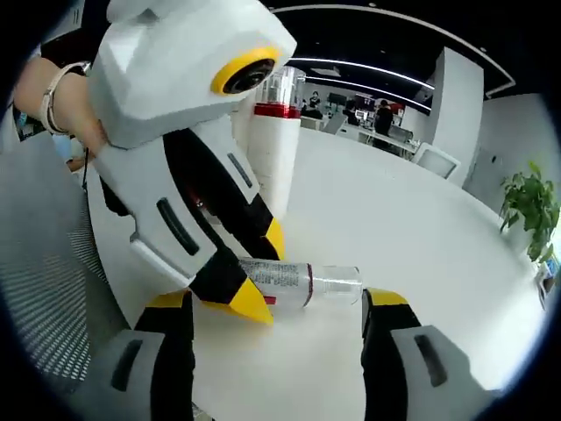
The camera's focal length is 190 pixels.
### Quick one: the spot at (x=270, y=267) nearer the lens than the spot at (x=185, y=210)? Return a boolean.
False

### Quick one: the spot at (x=286, y=153) nearer the lens than the spot at (x=336, y=227)? Return a boolean.
True

### Quick one: the spot at (x=240, y=338) nearer the lens than the spot at (x=274, y=174)? Return a boolean.
True

### depth from camera for the spot at (x=166, y=300)
The image puts the spot at (x=166, y=300) at a depth of 0.079m.

### Determine the distance from the spot at (x=274, y=174) to the spot at (x=185, y=210).
Between the spot at (x=274, y=174) and the spot at (x=185, y=210), the distance is 0.112m.

### What is the Euclidean distance between the spot at (x=270, y=267) and the spot at (x=166, y=300)?
The estimated distance from the spot at (x=166, y=300) to the spot at (x=270, y=267) is 0.069m.

